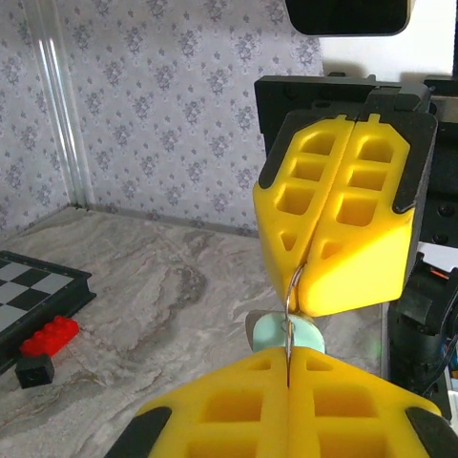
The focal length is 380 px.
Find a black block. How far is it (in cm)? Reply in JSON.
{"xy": [33, 369], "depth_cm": 42.7}
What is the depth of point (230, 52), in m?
0.703
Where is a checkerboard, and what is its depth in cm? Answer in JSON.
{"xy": [19, 291], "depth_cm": 52.7}
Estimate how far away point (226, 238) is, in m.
0.773
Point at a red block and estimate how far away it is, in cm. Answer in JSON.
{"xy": [59, 331], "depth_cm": 49.0}
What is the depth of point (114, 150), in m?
0.857
